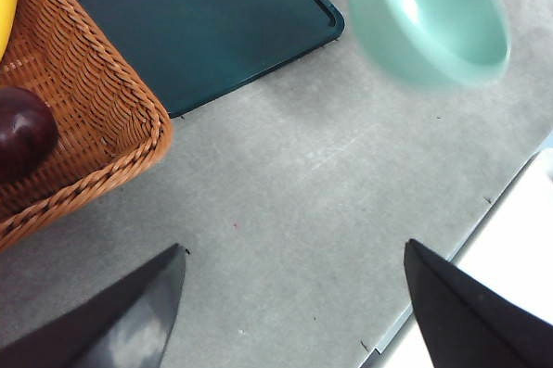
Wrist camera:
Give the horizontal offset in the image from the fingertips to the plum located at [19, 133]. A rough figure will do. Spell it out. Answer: left seventeen centimetres
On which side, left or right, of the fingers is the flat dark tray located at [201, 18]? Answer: left
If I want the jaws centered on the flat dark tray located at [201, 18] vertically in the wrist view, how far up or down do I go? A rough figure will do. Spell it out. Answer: up five centimetres
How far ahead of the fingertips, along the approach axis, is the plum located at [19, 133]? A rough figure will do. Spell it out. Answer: fifteen centimetres
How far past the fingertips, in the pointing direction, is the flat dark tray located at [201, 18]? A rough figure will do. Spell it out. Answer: thirty-five centimetres
